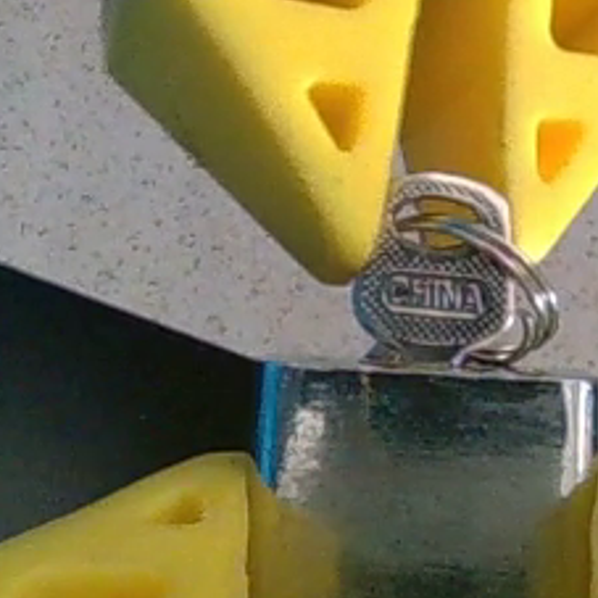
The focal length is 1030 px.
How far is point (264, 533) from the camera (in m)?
0.08
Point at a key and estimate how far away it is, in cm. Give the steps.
Position in the image: (435, 296)
Opposite edges: (362, 270), (504, 270)
Size in pixels = 504 - 362 = 142 px
Actual size ~ 1.2 cm
Depth = focal length * actual size / size in pixels = 1030 * 1.2 / 142 = 8.7 cm
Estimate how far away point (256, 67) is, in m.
0.09
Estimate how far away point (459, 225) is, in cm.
8.9
